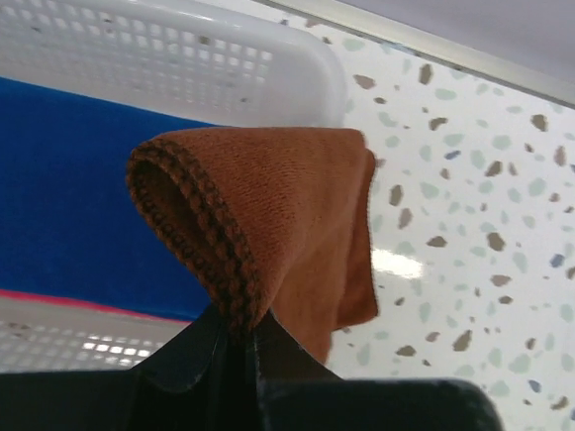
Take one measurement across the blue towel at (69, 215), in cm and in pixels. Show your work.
Actual size: about 14.9 cm
Edges: (56, 295), (89, 98)
Size in pixels = sqrt((89 - 56)^2 + (295 - 98)^2) = 200 px
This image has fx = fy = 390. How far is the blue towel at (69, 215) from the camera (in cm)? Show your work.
Distance from the camera = focal length * actual size / size in pixels = 390 * 14.9 / 200 = 29.1 cm
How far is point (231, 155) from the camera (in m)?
0.113
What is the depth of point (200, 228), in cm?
10.6
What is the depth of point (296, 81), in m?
0.265
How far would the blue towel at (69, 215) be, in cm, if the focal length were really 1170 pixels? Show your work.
Distance from the camera = focal length * actual size / size in pixels = 1170 * 14.9 / 200 = 87.2 cm
